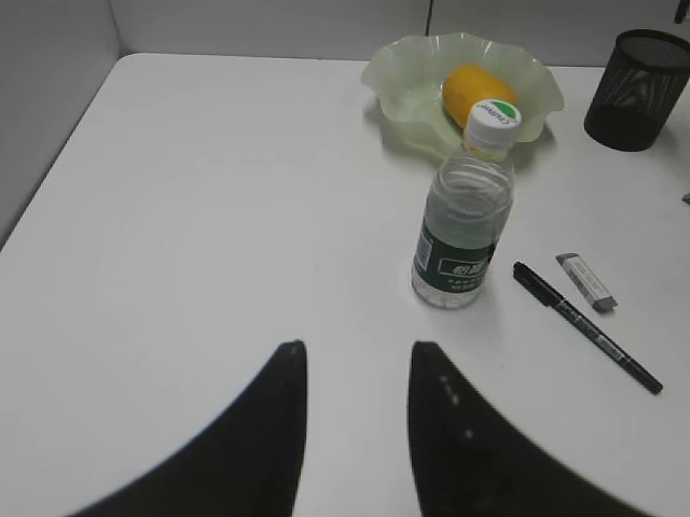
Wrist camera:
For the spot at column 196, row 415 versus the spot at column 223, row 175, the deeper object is the spot at column 223, row 175.
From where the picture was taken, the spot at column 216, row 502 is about 6.2 centimeters away.
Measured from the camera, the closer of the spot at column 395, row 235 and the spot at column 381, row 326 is the spot at column 381, row 326.
